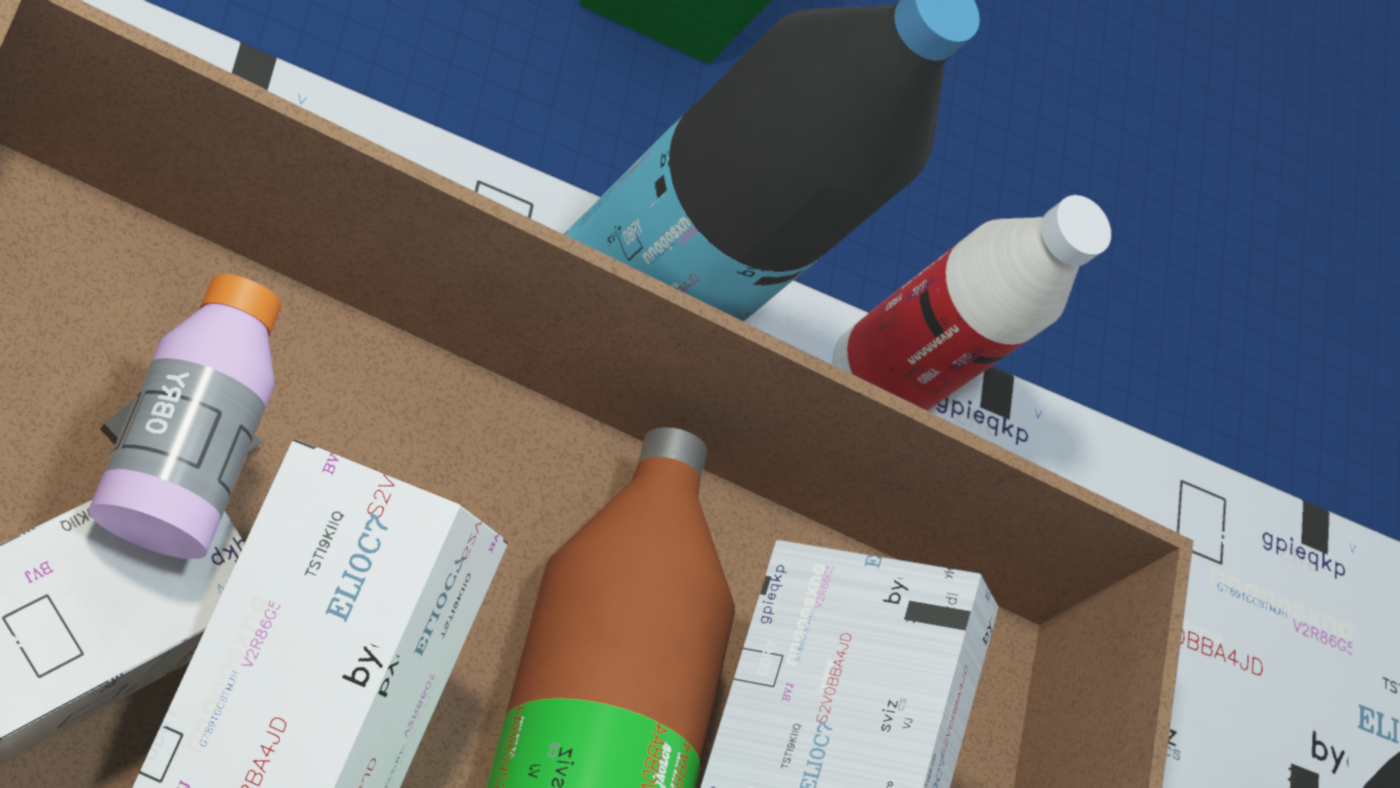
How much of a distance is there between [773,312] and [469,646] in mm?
265

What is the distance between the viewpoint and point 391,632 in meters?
1.035

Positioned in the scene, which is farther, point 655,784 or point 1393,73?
point 1393,73

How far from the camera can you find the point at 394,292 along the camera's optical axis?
123.8cm

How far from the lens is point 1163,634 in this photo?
1265mm

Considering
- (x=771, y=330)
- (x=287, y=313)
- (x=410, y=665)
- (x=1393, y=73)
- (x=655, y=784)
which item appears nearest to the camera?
(x=410, y=665)

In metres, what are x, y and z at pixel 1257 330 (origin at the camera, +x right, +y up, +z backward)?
(0.592, 0.067, -2.875)

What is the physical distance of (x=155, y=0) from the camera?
237.5 centimetres

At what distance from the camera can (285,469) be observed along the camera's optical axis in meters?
1.062

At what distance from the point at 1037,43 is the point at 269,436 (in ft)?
5.927

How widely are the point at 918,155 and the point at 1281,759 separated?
18.41 inches

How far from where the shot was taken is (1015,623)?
137.2 centimetres

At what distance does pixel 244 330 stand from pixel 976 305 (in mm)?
377

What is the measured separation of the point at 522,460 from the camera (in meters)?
1.269

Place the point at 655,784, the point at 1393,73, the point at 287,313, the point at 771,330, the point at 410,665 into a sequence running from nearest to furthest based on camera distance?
the point at 410,665
the point at 655,784
the point at 287,313
the point at 771,330
the point at 1393,73

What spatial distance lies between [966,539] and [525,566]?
8.78 inches

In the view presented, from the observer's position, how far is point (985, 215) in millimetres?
2751

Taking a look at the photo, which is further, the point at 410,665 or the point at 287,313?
the point at 287,313

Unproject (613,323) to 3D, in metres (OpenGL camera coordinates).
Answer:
(-0.039, 0.032, -1.222)

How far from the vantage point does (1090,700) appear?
1.300m

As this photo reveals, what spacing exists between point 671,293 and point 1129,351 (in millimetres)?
1638

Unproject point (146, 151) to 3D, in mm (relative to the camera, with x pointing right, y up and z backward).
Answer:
(-242, 106, -1183)

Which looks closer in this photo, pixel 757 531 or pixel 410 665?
pixel 410 665
